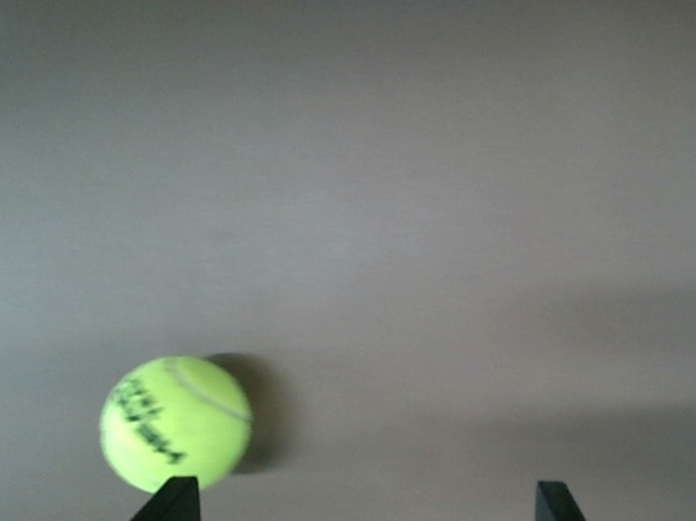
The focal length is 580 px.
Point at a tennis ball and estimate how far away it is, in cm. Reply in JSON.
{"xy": [178, 416], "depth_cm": 27.1}
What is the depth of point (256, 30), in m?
0.308
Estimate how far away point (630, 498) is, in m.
0.283
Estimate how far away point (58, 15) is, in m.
0.330
